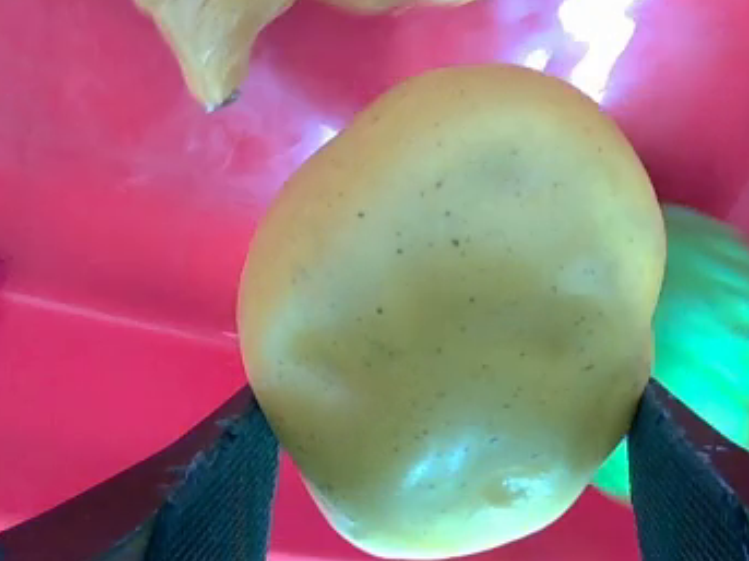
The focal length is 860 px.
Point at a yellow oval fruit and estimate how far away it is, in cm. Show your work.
Pixel: (453, 335)
Endpoints: (355, 120), (574, 498)
Span in the image = √((574 − 355)² + (498 − 120)²) = 437 px
Actual span ≈ 6.4 cm
Depth = focal length × actual span ÷ span in the image = 860 × 6.4 ÷ 437 = 12.6 cm
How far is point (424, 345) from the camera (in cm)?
11.5
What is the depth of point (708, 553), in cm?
9.4
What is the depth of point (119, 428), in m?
0.209
